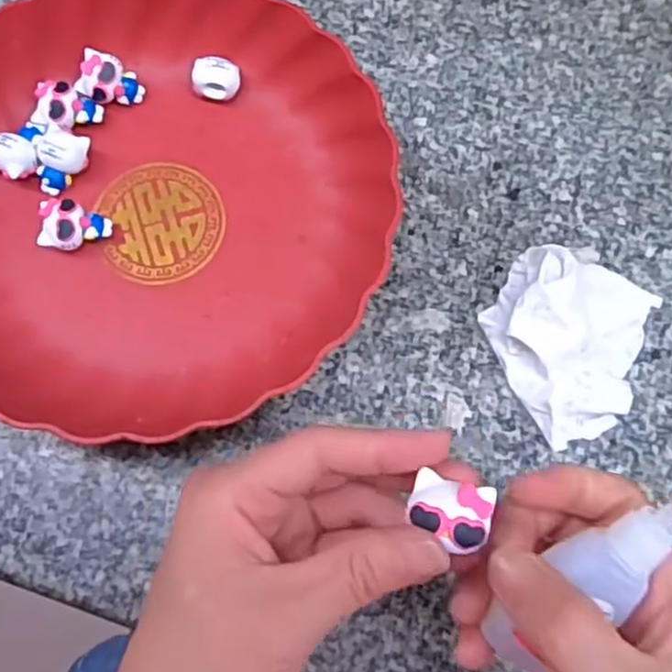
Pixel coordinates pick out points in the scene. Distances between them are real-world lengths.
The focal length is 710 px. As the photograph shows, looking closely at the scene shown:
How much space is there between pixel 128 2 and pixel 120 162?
0.09 meters

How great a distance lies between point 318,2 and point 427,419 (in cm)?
26.1

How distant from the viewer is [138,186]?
0.39 meters

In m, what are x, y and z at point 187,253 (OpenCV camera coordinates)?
(-0.079, -0.044, 0.376)

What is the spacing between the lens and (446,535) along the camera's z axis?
0.22 meters

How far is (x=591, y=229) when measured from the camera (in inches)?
15.50

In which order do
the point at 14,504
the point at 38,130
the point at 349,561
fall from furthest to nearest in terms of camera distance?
the point at 38,130
the point at 14,504
the point at 349,561

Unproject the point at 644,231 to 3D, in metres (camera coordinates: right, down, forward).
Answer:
(0.169, -0.058, 0.395)

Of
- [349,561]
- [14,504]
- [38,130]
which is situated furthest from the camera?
[38,130]

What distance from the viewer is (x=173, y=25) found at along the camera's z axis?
38.8 cm

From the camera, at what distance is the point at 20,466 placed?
0.34 m

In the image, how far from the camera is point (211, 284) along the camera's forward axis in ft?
1.23

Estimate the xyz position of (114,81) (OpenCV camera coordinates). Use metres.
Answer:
(-0.122, -0.140, 0.384)

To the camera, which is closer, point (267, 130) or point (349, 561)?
point (349, 561)

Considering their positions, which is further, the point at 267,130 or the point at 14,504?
the point at 267,130

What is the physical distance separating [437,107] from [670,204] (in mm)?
141

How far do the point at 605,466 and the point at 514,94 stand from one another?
0.706ft

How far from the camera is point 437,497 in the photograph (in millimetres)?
222

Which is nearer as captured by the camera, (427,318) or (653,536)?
(653,536)

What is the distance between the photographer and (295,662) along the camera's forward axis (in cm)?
21.1

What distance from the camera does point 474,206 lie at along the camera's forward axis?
39.4 cm

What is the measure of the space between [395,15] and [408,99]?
0.198ft

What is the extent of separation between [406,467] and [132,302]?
7.80 inches
